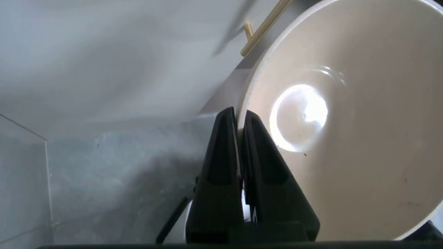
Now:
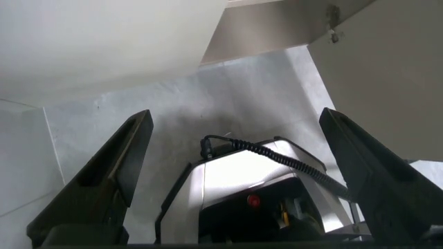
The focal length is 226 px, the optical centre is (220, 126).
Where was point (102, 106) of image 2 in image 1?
[102, 144]
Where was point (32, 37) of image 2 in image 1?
[95, 83]
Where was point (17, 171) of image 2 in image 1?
[20, 200]
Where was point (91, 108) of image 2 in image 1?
[91, 145]
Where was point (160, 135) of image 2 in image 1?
[154, 174]
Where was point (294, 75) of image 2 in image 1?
hidden
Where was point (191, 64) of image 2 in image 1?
[192, 113]
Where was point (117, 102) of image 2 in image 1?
[116, 142]
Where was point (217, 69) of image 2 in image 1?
[208, 119]
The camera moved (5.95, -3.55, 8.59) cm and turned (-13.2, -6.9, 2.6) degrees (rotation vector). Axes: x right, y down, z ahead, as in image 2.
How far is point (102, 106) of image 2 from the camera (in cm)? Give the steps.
In image 1: (102, 144)
Lens distortion: small
Without the rotation = (102, 144) rotated by (13.2, 6.9, -2.6) degrees = (134, 97)
Shift in x = 134 − 102 = 32 px
Pixels from centre = 134 − 220 = -86 px
Depth = (focal length × move right − pixels from centre × move ahead) ÷ shift = (226 × 5.95 − (-86) × 8.59) ÷ 32 = (1344.7 − (-738.74)) ÷ 32 = 2083.44 ÷ 32 = 65.1 cm
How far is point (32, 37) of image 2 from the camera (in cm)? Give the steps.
In image 1: (95, 83)
Lens distortion: small
Without the rotation = (95, 83) rotated by (13.2, 6.9, -2.6) degrees = (118, 35)
Shift in x = 118 − 32 = 86 px
Pixels from centre = 118 − 220 = -102 px
Depth = (focal length × move right − pixels from centre × move ahead) ÷ shift = (226 × 5.95 − (-102) × 8.59) ÷ 86 = (1344.7 − (-876.18)) ÷ 86 = 2220.88 ÷ 86 = 25.8 cm
